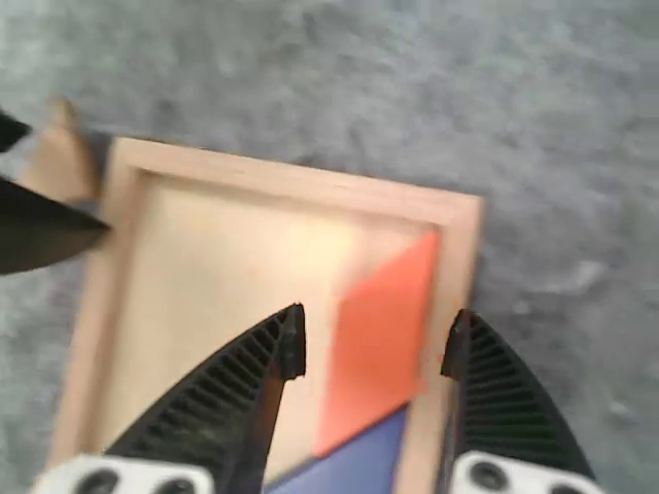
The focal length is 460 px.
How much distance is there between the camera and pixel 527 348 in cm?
14.2

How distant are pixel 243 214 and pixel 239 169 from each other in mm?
15

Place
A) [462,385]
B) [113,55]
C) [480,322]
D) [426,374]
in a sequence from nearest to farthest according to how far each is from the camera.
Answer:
1. [462,385]
2. [480,322]
3. [426,374]
4. [113,55]

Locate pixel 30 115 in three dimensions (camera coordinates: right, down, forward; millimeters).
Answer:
(-113, -48, 170)

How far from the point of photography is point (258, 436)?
0.304 feet

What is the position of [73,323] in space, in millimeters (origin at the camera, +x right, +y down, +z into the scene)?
(-93, 27, 163)

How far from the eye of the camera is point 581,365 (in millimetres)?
139

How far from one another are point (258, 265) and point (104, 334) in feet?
0.195

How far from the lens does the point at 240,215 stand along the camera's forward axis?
0.513 ft

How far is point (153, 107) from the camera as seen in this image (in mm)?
163

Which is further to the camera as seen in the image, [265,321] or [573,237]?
[573,237]

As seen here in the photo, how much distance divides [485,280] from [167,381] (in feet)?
0.361

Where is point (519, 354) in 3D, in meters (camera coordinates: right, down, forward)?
(0.055, 0.033, 0.142)

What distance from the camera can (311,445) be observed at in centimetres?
14.8

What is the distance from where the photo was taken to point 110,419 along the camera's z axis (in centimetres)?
15.9

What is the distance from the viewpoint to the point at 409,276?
0.453 ft

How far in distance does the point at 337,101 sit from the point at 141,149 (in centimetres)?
6.8

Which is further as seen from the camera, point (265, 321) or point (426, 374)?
point (426, 374)

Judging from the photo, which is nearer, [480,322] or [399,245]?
[480,322]

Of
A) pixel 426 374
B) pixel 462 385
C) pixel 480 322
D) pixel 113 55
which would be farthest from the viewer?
pixel 113 55

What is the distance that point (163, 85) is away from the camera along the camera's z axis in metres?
0.163

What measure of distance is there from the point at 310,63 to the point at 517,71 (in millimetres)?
67

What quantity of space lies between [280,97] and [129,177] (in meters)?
0.059
